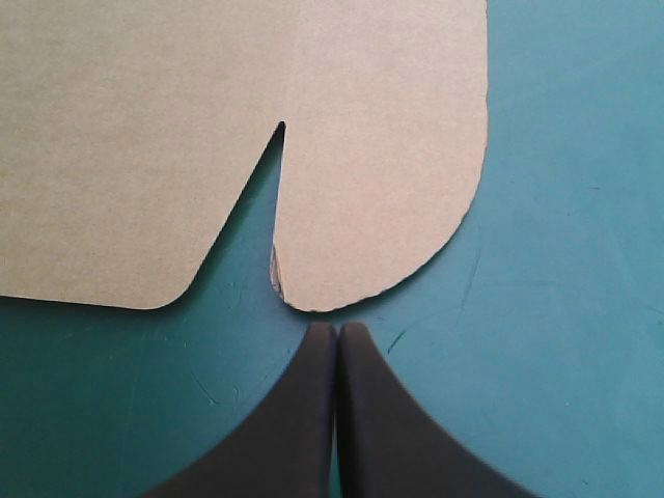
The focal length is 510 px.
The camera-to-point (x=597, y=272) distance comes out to 21.7 centimetres.
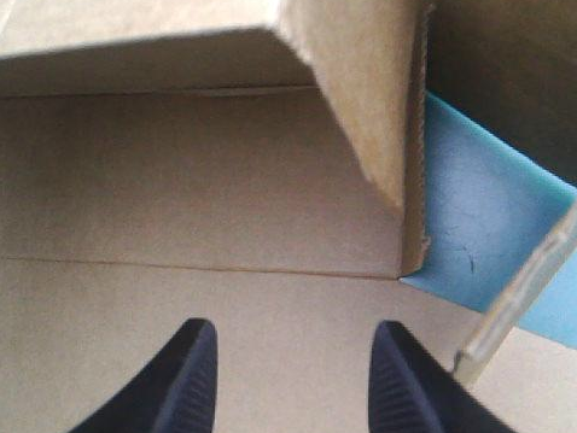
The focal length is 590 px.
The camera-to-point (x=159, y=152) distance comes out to 34.4 centimetres.
